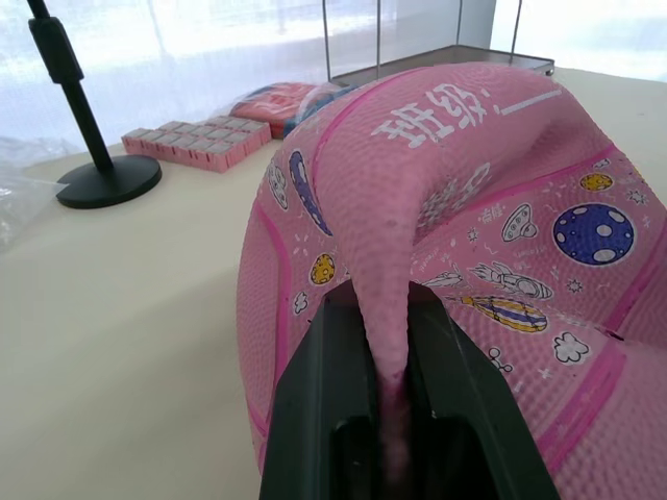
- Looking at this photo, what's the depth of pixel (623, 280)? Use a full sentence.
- The estimated depth of pixel (623, 280) from the camera is 0.135 m.
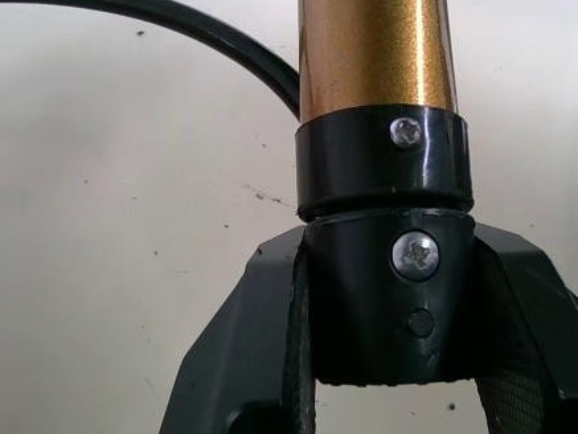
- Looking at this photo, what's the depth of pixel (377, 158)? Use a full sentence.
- The estimated depth of pixel (377, 158) from the camera is 0.077 m.
